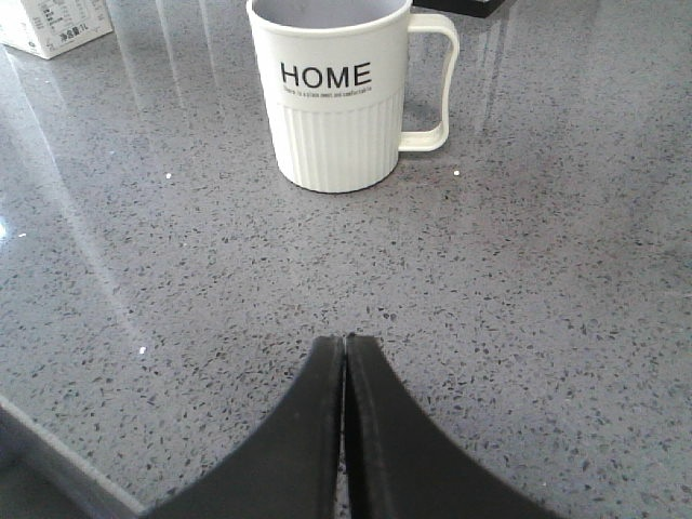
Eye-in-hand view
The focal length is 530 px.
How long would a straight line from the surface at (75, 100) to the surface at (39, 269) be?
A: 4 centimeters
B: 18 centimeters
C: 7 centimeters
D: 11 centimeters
B
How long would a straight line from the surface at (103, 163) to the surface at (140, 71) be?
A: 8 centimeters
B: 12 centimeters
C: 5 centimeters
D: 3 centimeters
B
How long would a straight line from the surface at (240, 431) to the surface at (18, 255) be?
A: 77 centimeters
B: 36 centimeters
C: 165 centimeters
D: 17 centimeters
D
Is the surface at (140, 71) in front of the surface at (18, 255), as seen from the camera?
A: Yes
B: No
B
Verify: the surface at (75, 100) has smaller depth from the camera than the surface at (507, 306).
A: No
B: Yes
A
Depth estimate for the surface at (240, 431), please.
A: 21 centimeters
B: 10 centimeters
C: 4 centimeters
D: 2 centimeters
A
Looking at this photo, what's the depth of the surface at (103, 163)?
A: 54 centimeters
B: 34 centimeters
B
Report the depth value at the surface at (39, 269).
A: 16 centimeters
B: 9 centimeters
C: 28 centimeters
C
